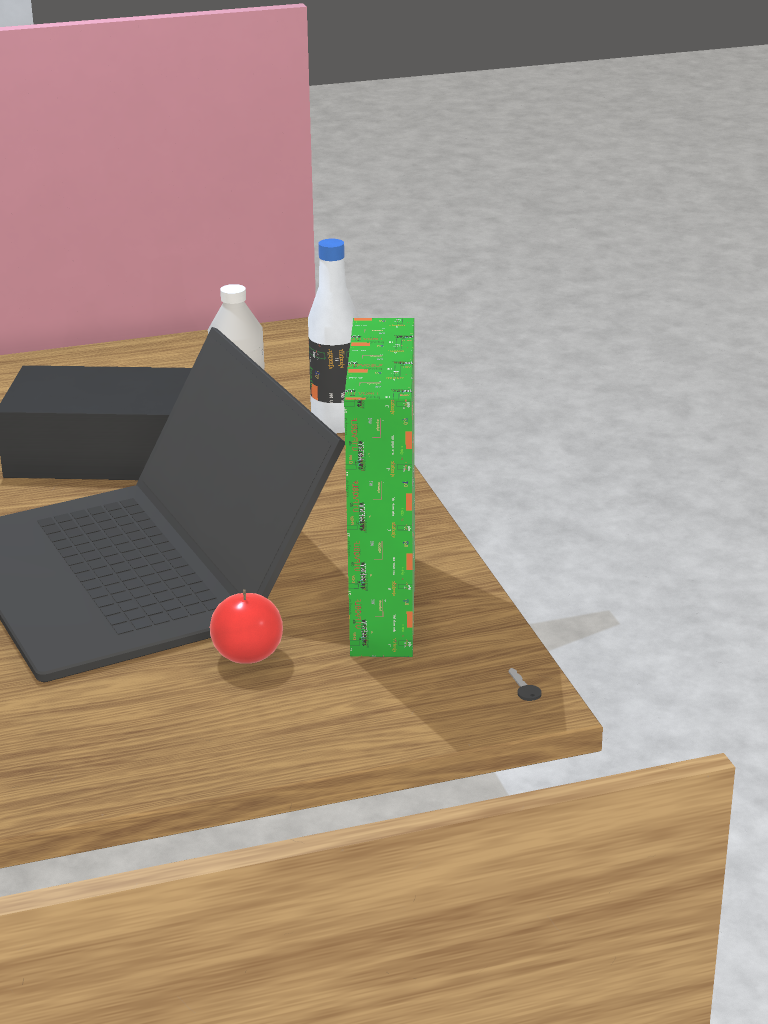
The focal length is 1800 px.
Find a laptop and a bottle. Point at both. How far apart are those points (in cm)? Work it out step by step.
Laptop: at (169, 526), depth ≈ 194.6 cm
Bottle: at (330, 336), depth ≈ 211.5 cm
Difference across the image ≈ 27.9 cm
Depth difference = 211.5 − 194.6 = 16.9 cm
Straight-line distance = √(difference across the image² + depth difference²) = √(27.9² + 16.9²) = 32.6 cm
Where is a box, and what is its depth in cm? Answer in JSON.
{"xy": [85, 420], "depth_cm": 203.7}
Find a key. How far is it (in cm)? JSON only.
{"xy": [524, 688], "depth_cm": 167.9}
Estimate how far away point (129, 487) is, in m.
2.028
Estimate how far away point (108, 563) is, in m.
1.876
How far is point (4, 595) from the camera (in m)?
1.821
